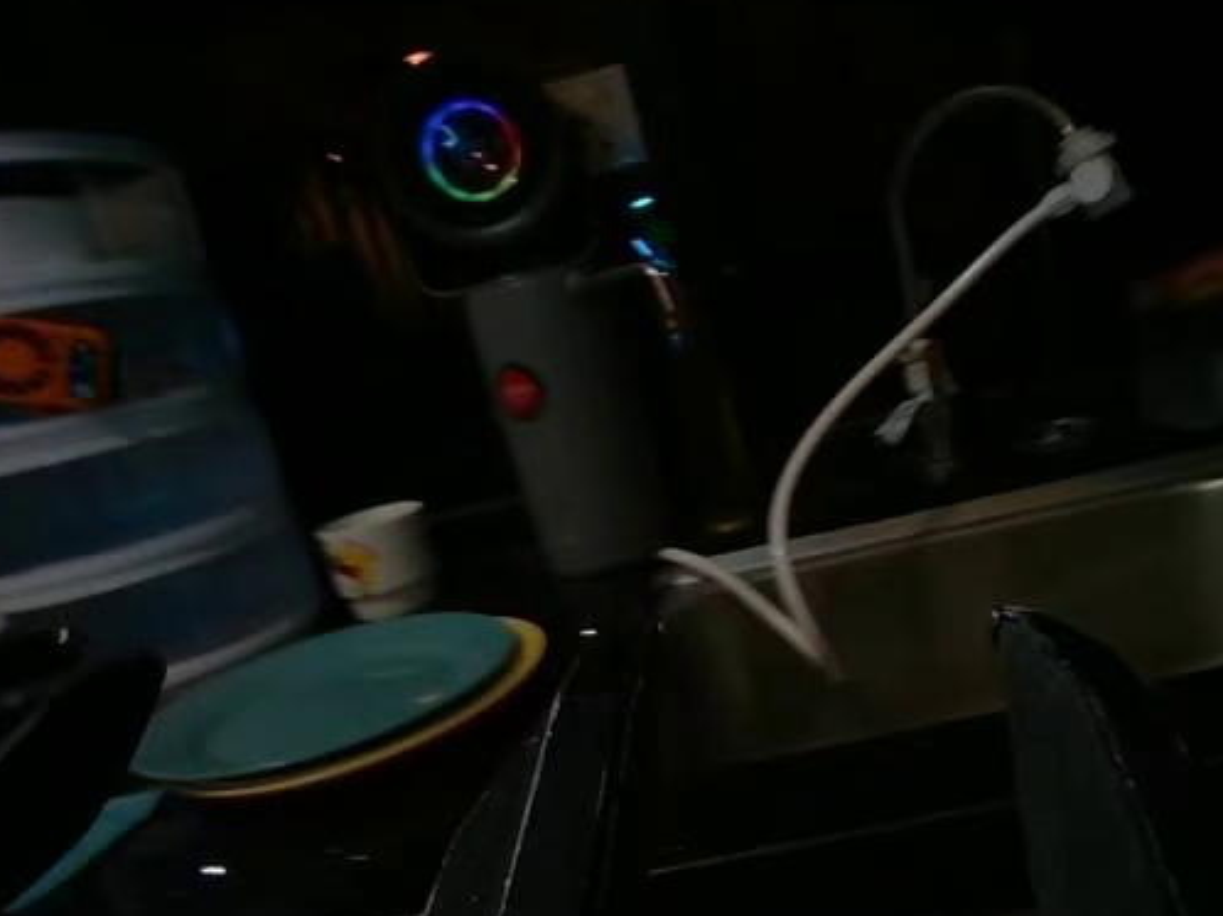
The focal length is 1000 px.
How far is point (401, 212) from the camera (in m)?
0.745
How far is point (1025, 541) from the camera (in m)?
0.800
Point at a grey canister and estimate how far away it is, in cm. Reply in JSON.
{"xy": [575, 443], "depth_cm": 77.6}
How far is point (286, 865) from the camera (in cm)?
45.4
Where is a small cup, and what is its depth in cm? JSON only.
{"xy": [376, 556], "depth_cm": 79.7}
